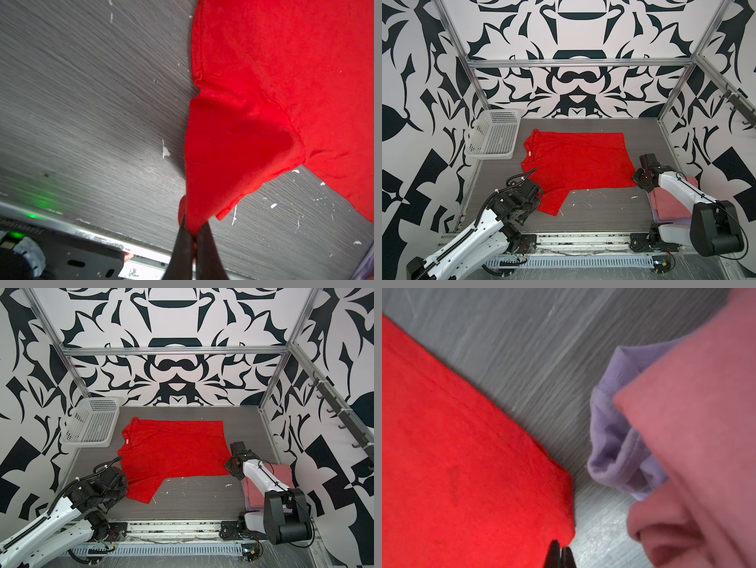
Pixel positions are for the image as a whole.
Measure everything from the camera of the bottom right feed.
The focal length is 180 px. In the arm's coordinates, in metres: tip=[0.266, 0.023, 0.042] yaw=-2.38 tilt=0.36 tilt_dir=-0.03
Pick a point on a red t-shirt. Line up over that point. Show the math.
Red t-shirt: at (428, 455)
Spot straight below the gripper: (576, 519)
Offset right in the image ~ -0.113 m
Offset up in the image ~ 0.036 m
Image right, in the arm's axes = (cos(yaw), sin(yaw)) = (cos(-2.38), sin(-2.38)) = (-0.724, -0.690)
Image up, in the arm's axes = (-sin(yaw), cos(yaw)) = (0.690, -0.724)
Move = offset right * image right + offset up * image up = -0.113 * (-0.724, -0.690) + 0.036 * (0.690, -0.724) = (0.107, 0.052) m
Goal = tip + move = (0.266, 0.023) + (0.107, 0.052) = (0.373, 0.075) m
Length of the move = sqrt(0.107**2 + 0.052**2) = 0.119 m
Lined up already (within 0.02 m)? 0.119 >= 0.02, so no
